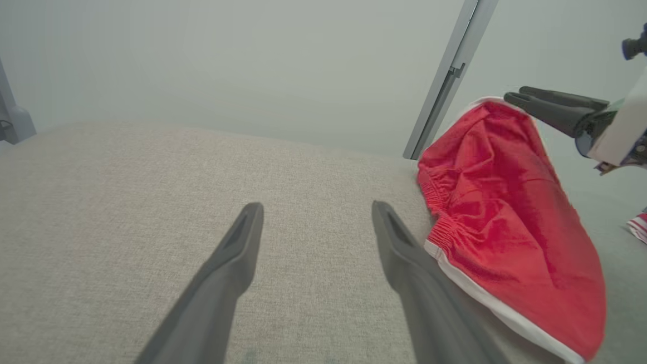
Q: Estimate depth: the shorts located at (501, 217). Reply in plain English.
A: In this image, the depth of the shorts located at (501, 217) is roughly 9.7 inches.
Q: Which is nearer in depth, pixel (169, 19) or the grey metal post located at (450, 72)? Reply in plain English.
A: Between pixel (169, 19) and the grey metal post located at (450, 72), the one that comes first in depth is pixel (169, 19).
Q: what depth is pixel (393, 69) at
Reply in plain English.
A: Pixel (393, 69) sits 25.2 inches from the camera.
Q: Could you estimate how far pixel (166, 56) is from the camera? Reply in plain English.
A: From the viewpoint of this photo, pixel (166, 56) is 22.9 inches away.
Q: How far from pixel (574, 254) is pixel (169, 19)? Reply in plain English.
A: The segment joining pixel (169, 19) and pixel (574, 254) has a length of 28.6 inches.
